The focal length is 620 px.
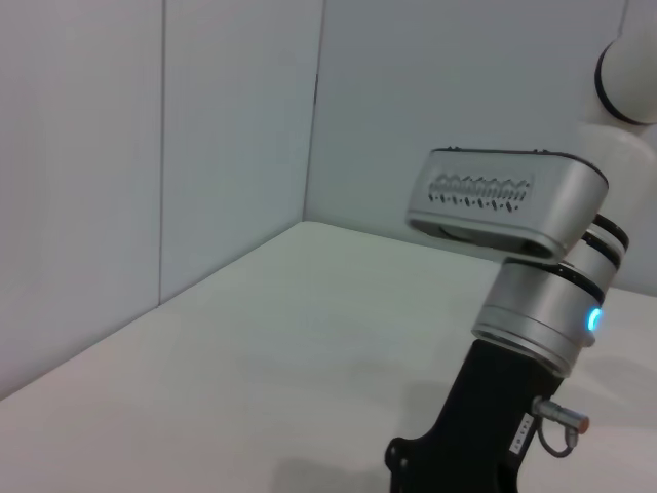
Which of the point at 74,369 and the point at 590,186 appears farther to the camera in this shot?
the point at 74,369

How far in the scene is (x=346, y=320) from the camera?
0.688 meters

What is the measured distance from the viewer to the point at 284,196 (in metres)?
0.918

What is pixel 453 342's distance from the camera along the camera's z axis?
669 mm

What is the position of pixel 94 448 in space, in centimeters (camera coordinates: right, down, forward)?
(-16.4, 14.4, 45.6)

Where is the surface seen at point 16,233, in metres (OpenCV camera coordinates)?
(-0.229, -0.012, 0.473)

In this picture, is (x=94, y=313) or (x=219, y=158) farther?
(x=219, y=158)

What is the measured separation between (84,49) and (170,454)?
0.314 meters

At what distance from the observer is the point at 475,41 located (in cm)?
84.1

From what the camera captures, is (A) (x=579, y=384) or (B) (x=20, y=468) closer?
(B) (x=20, y=468)

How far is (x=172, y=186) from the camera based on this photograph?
0.644m

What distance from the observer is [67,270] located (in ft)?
1.746

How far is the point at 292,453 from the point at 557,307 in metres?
0.234

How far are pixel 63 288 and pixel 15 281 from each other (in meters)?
0.051

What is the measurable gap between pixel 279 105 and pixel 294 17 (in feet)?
0.362

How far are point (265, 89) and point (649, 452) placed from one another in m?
0.564

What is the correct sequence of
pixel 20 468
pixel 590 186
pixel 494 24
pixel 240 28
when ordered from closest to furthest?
pixel 590 186, pixel 20 468, pixel 240 28, pixel 494 24

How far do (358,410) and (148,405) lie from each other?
0.174m

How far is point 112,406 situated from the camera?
1.654ft

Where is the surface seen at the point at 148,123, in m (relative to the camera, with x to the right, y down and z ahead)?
(-0.161, -0.116, 0.581)

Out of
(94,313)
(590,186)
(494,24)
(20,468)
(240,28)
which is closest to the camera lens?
(590,186)

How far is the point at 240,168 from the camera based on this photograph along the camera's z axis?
2.526ft

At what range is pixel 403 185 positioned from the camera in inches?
36.74
